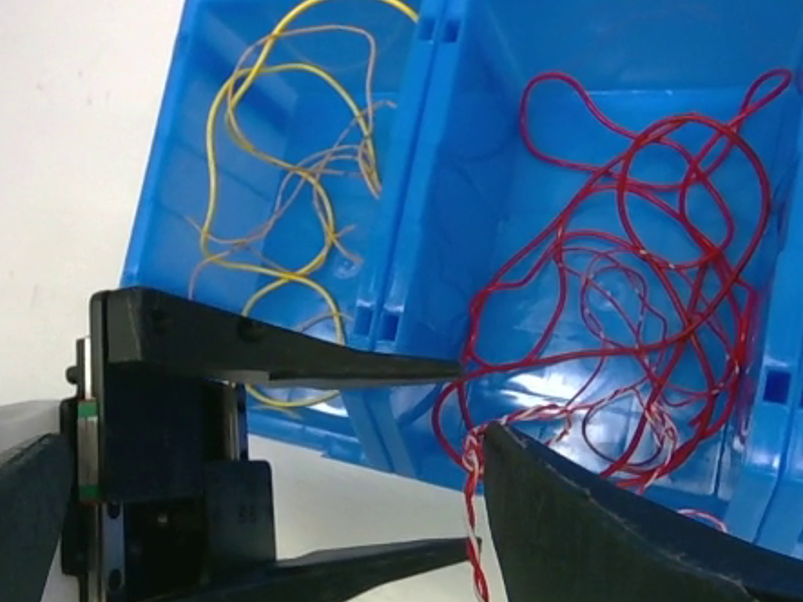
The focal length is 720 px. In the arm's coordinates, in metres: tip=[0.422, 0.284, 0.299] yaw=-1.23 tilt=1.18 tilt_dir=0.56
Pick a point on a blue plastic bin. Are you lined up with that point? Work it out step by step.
Blue plastic bin: at (667, 22)
Spot straight below the gripper: (528, 496)
Gap right in the image ≈ 0.094 m
Gap up in the image ≈ 0.199 m
Image right, in the arm's axes = (cos(yaw), sin(yaw)) = (cos(-1.23), sin(-1.23)) = (0.334, -0.942)
Image up, in the arm's axes = (-sin(yaw), cos(yaw)) = (0.942, 0.334)
Move = gap right × image right + gap up × image up = 0.094 × (0.334, -0.942) + 0.199 × (0.942, 0.334) = (0.219, -0.022) m
Target = tip + move = (0.422, 0.284) + (0.219, -0.022) = (0.641, 0.262) m
Length of the move = √(0.219² + (-0.022)²) = 0.220 m
Lined up (within 0.02 m)? 0.220 ≥ 0.02, so no
